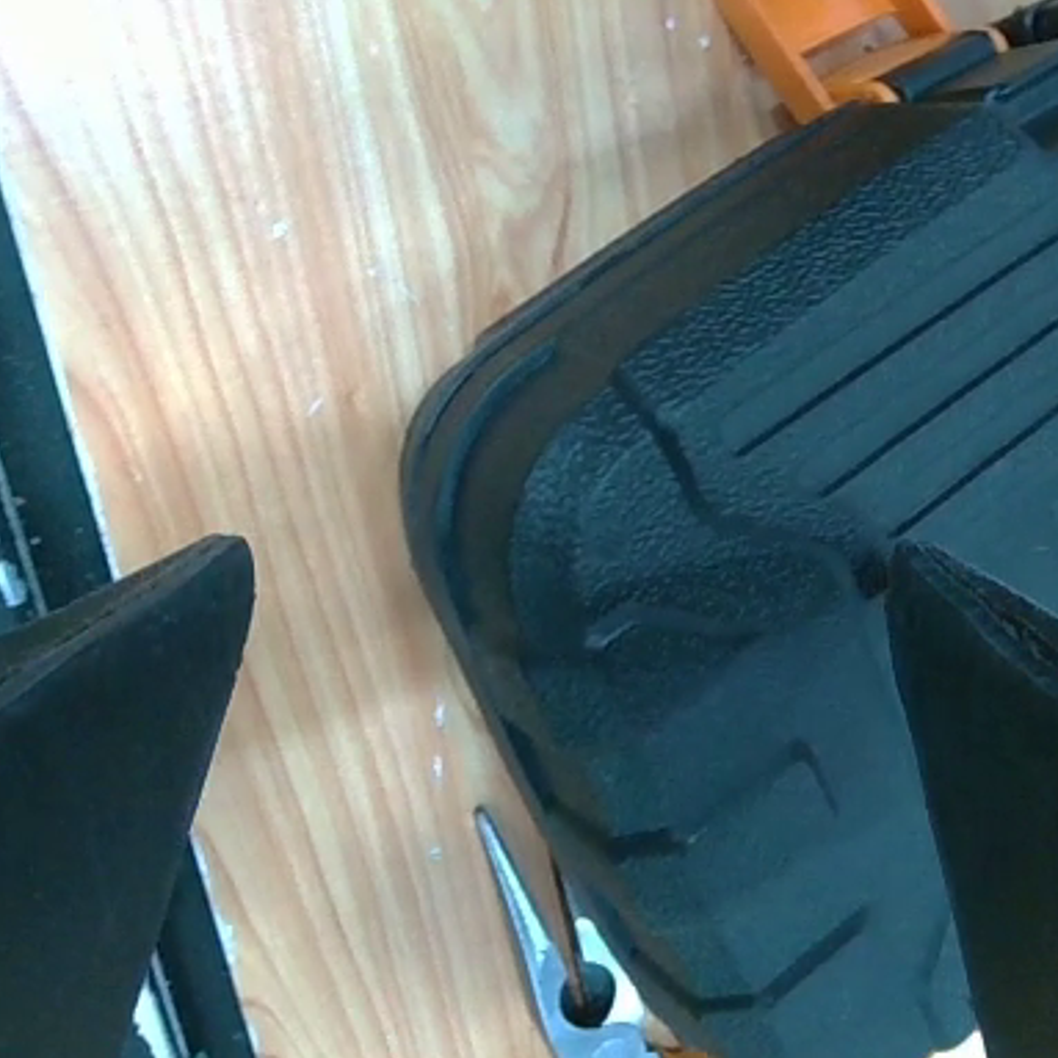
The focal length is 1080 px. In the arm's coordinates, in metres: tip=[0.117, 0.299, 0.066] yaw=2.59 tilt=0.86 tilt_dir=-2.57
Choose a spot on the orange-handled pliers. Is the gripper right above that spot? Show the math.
Orange-handled pliers: at (603, 1053)
Spot straight below the gripper: (564, 567)
Offset right in the image: about 0.027 m
Offset up in the image: about -0.113 m
Image right, in the arm's axes = (cos(yaw), sin(yaw)) = (cos(2.59), sin(2.59)) = (-0.852, 0.524)
Image up, in the arm's axes = (-sin(yaw), cos(yaw)) = (-0.524, -0.852)
Move = offset right * image right + offset up * image up = 0.027 * (-0.852, 0.524) + (-0.113) * (-0.524, -0.852) = (0.036, 0.110) m
Goal = tip + move = (0.117, 0.299) + (0.036, 0.110) = (0.153, 0.409) m
Distance to move = sqrt(0.036^2 + 0.110^2) = 0.116 m
Lined up (within 0.02 m)? 0.116 >= 0.02, so no
